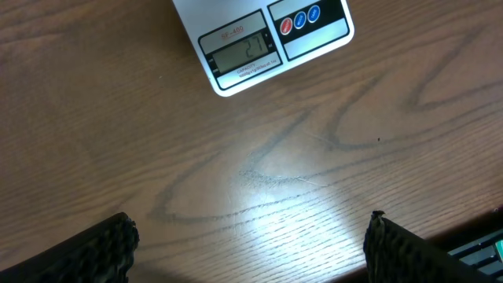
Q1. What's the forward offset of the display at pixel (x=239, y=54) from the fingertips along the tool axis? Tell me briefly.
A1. Something like 19.1 cm.

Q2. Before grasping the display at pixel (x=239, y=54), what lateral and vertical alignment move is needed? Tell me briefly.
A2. Shift 1.3 cm left and 3.9 cm up.

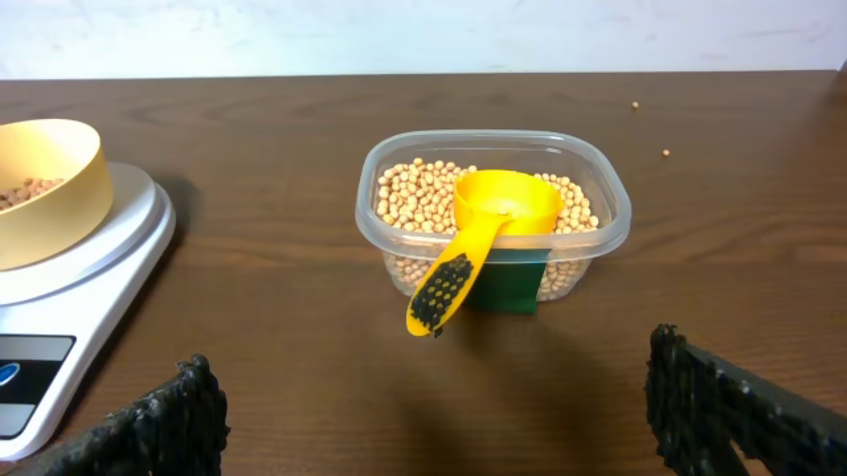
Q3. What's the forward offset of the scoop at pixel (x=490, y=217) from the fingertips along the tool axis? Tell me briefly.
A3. Something like 14.3 cm.

